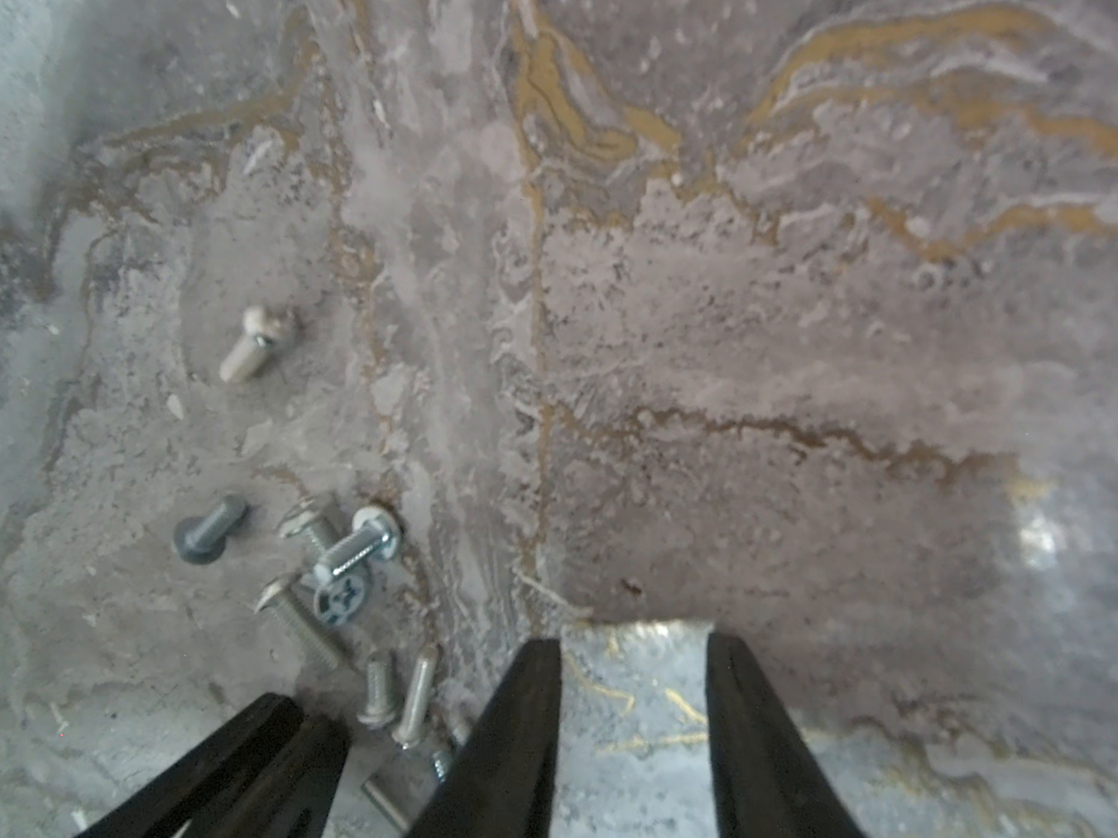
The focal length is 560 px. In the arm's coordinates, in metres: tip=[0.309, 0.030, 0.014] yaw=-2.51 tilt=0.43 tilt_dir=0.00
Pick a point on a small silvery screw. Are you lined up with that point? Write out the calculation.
Small silvery screw: at (380, 714)
Going straight down, the gripper lands at: (653, 640)
Gap right in the image ≈ -0.065 m
Gap up in the image ≈ -0.034 m
Image right, in the arm's axes = (cos(yaw), sin(yaw)) = (cos(-2.51), sin(-2.51)) = (-0.807, -0.590)
Image up, in the arm's axes = (-sin(yaw), cos(yaw)) = (0.590, -0.807)
Move = gap right × image right + gap up × image up = -0.065 × (-0.807, -0.590) + (-0.034) × (0.590, -0.807) = (0.032, 0.066) m
New position = tip + move = (0.309, 0.030) + (0.032, 0.066) = (0.341, 0.096) m
Distance to move = √(0.032² + 0.066²) = 0.073 m
Lined up (within 0.02 m)? 0.073 ≥ 0.02, so no
